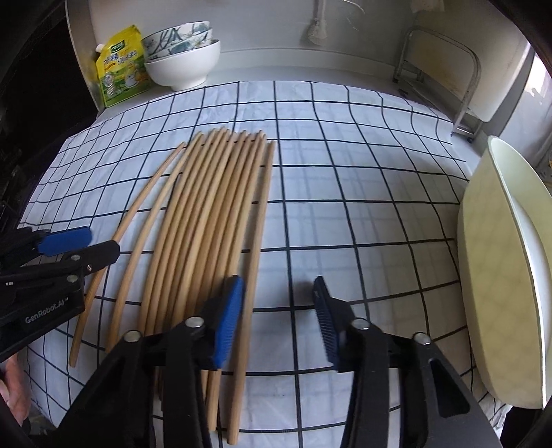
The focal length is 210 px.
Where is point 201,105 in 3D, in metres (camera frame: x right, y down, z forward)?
(-0.098, -0.167, 0.224)

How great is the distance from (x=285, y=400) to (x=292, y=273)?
3.15 inches

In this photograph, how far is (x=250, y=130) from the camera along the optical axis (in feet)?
0.66

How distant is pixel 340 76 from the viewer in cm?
31.3

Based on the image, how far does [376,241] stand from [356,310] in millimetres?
53

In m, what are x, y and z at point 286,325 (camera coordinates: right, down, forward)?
(0.005, 0.053, 0.116)

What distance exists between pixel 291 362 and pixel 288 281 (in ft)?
0.16

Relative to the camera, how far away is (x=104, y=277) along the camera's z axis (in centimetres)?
12.3

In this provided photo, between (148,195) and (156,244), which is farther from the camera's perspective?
(148,195)

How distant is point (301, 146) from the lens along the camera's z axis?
189 mm

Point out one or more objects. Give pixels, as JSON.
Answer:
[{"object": "cream plate", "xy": [500, 269]}, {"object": "metal rack", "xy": [475, 73]}]

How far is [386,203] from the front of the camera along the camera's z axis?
0.522 feet

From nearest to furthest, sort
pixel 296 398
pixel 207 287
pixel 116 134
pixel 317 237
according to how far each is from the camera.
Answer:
pixel 296 398 → pixel 207 287 → pixel 317 237 → pixel 116 134

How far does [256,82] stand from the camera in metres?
0.22

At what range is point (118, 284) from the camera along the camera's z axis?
0.12m

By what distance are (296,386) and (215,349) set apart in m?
0.06

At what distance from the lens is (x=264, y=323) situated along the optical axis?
0.381 feet

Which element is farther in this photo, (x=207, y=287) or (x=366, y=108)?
(x=366, y=108)
